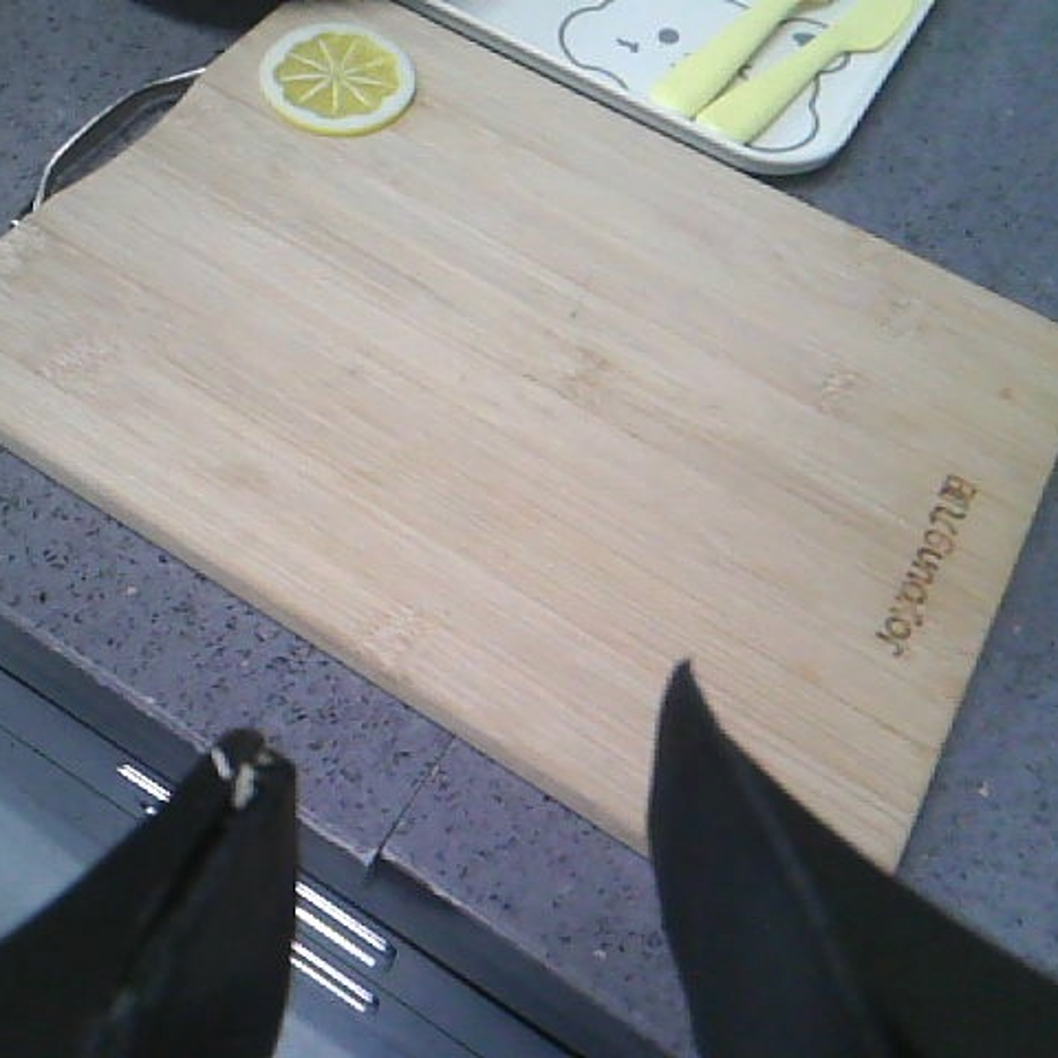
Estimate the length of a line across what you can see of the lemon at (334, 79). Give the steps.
True size ≈ 5.7 cm
Opposite edges: (261, 79), (413, 79)
Size in the image = 413 - 261 = 152 px
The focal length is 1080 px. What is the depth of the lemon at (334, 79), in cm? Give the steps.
Distance from the camera = focal length × true size / size in the image = 1080 × 5.7 / 152 = 40.5 cm
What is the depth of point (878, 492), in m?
0.340
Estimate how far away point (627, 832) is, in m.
0.287
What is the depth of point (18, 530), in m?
0.325
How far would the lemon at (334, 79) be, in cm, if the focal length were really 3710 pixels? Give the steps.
Distance from the camera = focal length × true size / size in the image = 3710 × 5.7 / 152 = 139.1 cm
